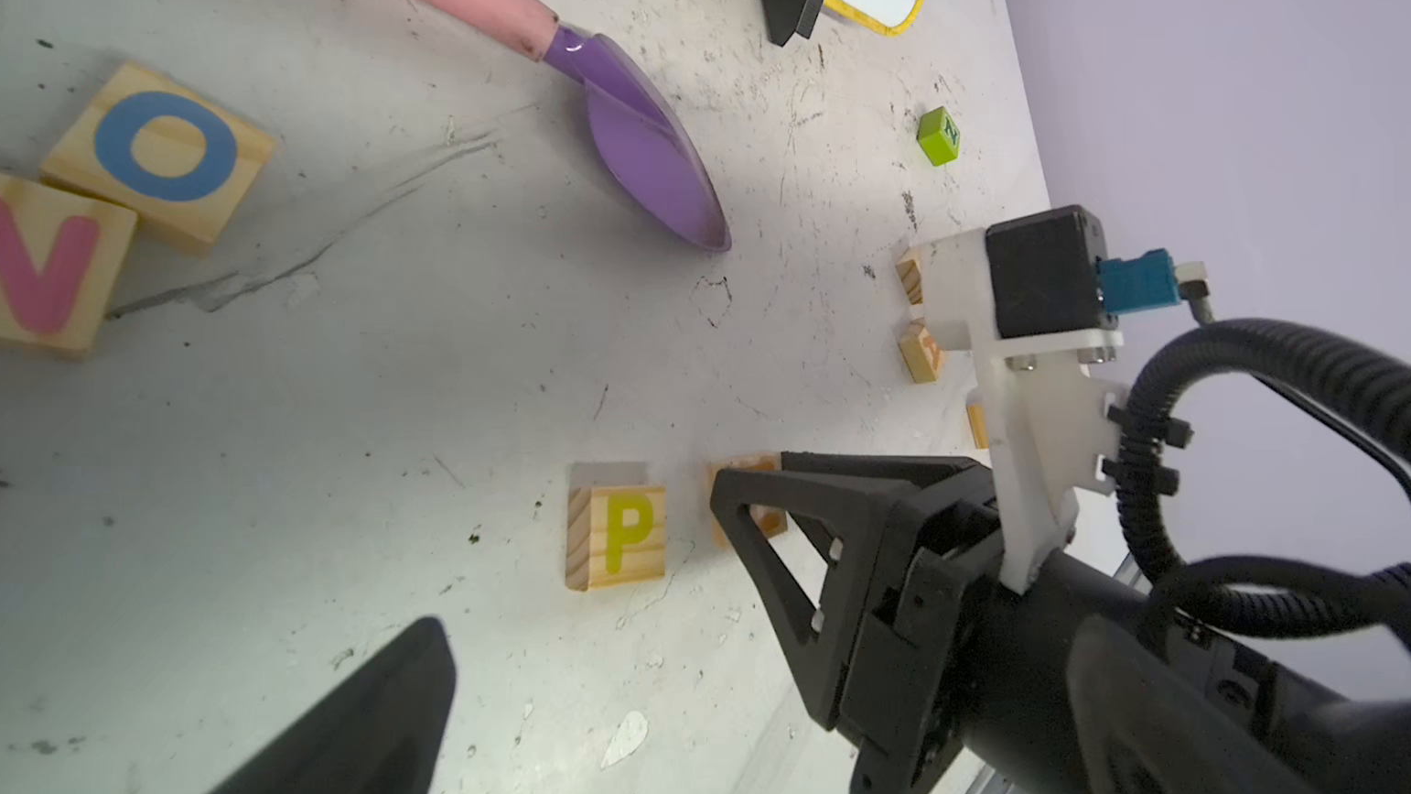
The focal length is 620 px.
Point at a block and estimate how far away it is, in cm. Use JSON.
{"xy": [158, 154], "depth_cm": 13.8}
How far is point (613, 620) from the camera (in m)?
0.212
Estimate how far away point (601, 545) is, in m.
0.197
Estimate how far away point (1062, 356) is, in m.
0.157
